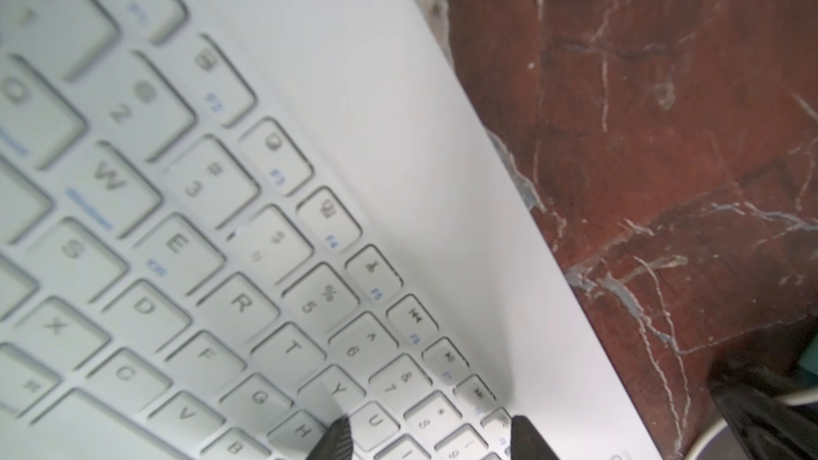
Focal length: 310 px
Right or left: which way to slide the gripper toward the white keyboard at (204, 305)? Left, judging by the image.
